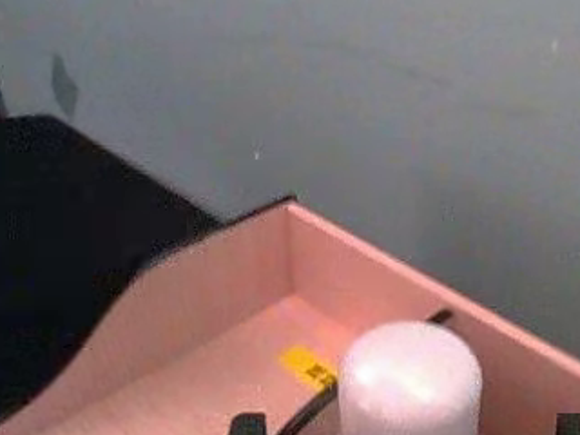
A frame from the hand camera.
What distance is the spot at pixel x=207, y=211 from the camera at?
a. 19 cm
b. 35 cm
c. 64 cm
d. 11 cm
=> c. 64 cm
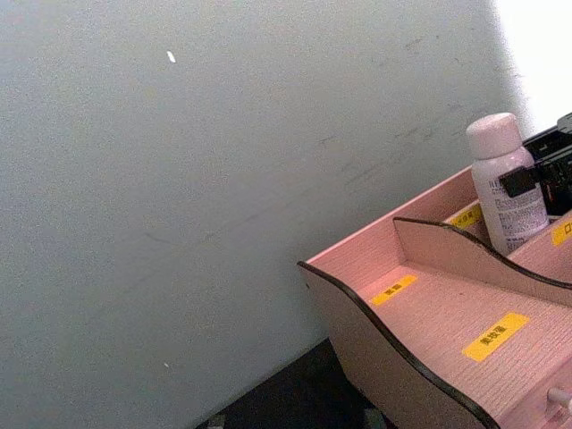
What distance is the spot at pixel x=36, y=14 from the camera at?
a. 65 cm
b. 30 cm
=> b. 30 cm
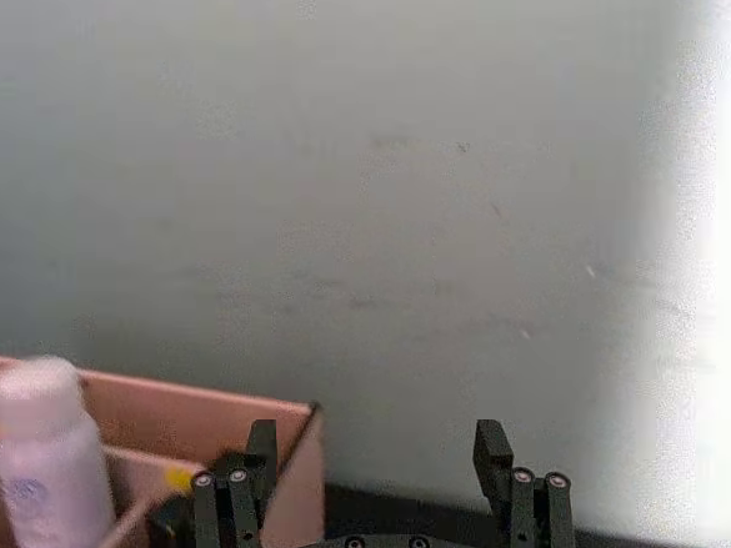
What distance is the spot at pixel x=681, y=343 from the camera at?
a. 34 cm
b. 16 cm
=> a. 34 cm
